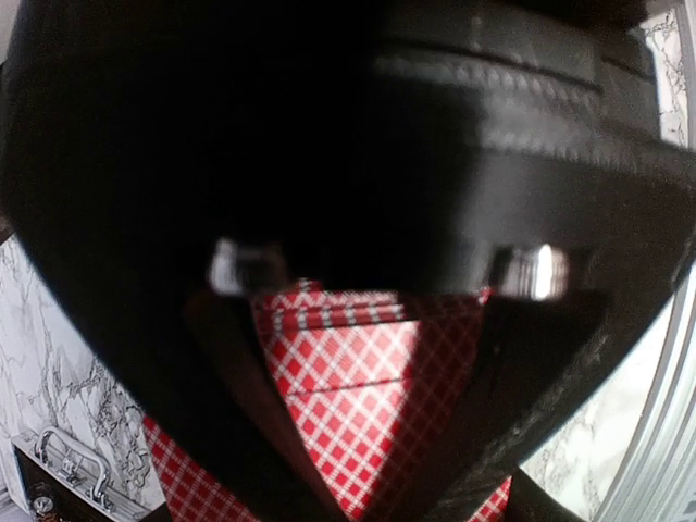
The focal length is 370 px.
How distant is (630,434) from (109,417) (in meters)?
0.42

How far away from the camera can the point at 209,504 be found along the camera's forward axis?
0.06 meters

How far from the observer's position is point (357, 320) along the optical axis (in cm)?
6.1

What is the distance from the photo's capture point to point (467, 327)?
2.49 inches

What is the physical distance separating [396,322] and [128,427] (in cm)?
30.5

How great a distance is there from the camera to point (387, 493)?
0.211 feet

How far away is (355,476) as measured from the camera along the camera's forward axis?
63 millimetres

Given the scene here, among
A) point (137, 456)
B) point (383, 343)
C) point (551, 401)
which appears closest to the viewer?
point (551, 401)

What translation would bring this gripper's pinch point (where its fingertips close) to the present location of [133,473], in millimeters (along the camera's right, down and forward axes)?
(-204, 135, 165)

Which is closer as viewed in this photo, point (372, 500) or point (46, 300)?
point (372, 500)

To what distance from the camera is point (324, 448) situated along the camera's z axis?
0.06 metres

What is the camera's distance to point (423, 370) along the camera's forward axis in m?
0.06

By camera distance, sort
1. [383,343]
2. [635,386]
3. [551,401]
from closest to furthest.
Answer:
[551,401] < [383,343] < [635,386]

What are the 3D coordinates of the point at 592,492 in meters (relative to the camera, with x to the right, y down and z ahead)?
(0.175, 0.165, 0.197)

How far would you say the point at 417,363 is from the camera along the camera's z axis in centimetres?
6.2

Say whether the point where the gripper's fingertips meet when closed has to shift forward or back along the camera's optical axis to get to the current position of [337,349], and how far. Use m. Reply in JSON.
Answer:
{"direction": "back", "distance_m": 0.033}

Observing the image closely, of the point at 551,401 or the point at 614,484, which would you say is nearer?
the point at 551,401

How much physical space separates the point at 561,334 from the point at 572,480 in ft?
0.83

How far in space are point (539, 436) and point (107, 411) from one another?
342mm

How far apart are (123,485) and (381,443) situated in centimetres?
35.1

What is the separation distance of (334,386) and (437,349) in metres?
0.02

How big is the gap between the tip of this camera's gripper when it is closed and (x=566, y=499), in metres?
0.22

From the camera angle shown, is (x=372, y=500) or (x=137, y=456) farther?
(x=137, y=456)

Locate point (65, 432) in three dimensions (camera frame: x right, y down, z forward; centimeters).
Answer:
(-29.7, 16.9, 27.1)

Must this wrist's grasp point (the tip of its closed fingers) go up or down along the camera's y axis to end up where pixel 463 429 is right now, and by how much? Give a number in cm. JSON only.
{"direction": "up", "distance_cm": 2.9}

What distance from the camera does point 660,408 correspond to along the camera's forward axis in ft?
0.61

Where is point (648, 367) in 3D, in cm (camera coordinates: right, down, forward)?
(19.9, 6.7, 18.7)
